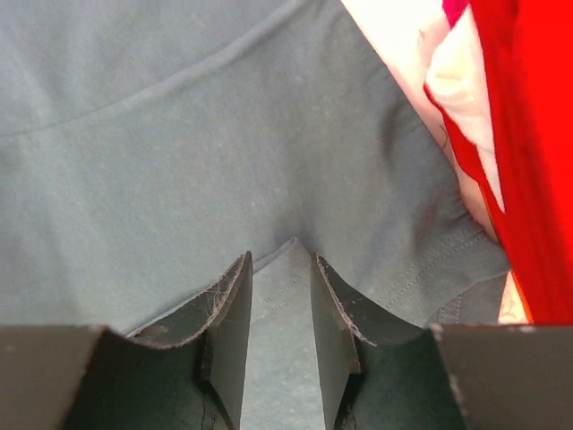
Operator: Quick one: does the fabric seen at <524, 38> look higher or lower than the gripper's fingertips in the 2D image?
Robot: higher
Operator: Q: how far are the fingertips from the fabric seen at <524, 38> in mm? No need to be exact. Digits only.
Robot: 109
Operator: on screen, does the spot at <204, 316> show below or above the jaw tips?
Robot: below
